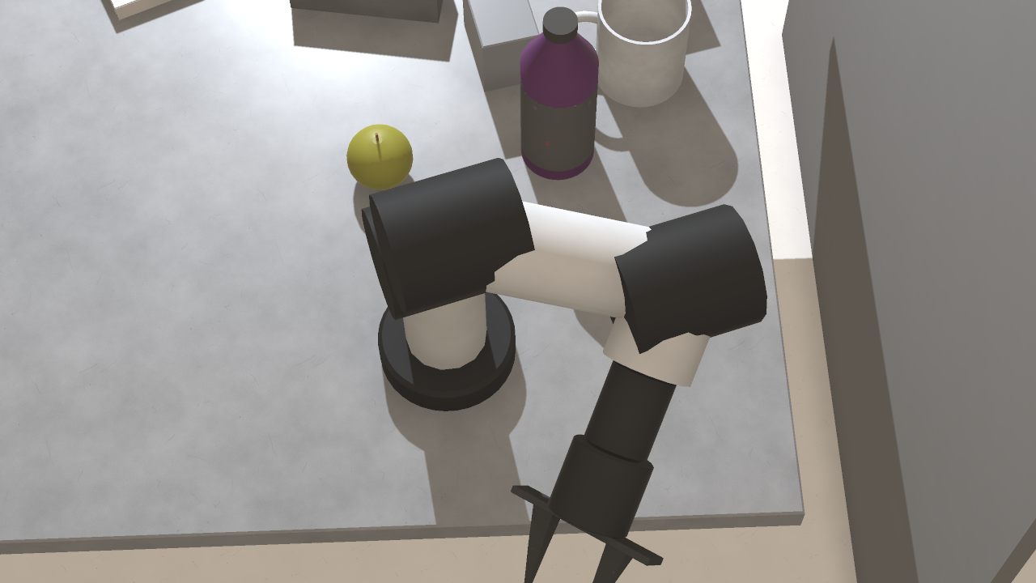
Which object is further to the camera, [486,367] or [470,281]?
[486,367]

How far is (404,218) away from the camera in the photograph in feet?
3.962

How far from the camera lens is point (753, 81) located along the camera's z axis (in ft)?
8.489

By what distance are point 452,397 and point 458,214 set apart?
0.296 m

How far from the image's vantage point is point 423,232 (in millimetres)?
1205

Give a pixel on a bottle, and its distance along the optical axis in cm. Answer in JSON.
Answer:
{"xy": [558, 98], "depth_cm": 149.4}

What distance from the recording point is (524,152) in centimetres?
160.6

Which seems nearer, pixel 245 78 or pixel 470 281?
pixel 470 281

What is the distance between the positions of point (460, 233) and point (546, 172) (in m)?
0.405

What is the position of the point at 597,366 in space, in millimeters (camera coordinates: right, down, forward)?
(71, 66, 1515)

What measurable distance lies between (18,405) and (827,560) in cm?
113.4

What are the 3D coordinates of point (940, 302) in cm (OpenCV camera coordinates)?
(43.0, 1.1, 173.9)

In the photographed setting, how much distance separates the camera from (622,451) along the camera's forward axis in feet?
4.129

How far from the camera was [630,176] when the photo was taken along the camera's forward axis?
63.44 inches

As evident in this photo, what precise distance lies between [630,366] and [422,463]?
0.966 feet

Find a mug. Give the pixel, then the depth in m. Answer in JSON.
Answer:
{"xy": [639, 61], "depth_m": 1.586}

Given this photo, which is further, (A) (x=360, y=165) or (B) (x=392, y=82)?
(B) (x=392, y=82)

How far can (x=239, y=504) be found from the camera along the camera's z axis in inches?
57.26

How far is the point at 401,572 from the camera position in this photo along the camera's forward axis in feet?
7.269
